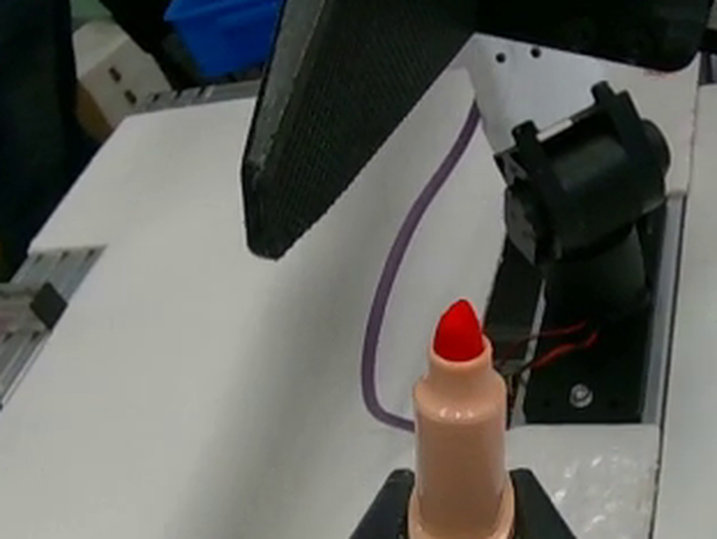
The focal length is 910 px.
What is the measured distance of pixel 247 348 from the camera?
0.67 meters

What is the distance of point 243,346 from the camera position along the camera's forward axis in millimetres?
677

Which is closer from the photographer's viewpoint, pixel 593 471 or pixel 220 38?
pixel 593 471

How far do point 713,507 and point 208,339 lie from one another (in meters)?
0.39

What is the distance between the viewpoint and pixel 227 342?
68.6cm

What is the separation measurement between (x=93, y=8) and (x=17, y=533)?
2.58 metres

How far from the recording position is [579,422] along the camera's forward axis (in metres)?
0.51

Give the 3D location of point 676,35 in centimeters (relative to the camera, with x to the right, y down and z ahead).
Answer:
(5.3, -3.9, 15.0)

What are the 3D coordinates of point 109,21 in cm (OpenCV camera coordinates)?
(-74.8, -74.9, 295.4)

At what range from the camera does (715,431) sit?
0.48m

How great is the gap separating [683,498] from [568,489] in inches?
2.45

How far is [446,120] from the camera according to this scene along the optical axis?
787 mm

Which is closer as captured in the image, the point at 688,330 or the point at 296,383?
the point at 688,330

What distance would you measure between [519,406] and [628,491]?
0.300ft

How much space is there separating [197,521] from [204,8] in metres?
0.70

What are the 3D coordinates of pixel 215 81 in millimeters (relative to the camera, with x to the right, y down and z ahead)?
(-168, -223, 1143)

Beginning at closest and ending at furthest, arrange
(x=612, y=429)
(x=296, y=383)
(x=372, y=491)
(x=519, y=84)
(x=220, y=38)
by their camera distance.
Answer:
(x=519, y=84)
(x=612, y=429)
(x=372, y=491)
(x=296, y=383)
(x=220, y=38)

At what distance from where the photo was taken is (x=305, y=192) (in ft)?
0.36

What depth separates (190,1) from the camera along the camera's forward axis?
112.9cm

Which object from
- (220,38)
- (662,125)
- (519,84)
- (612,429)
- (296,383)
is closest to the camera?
(519,84)

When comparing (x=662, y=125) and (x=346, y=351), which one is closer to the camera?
(x=346, y=351)

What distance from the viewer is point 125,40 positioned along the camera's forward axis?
9.334ft

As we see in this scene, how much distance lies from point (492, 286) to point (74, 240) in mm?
434
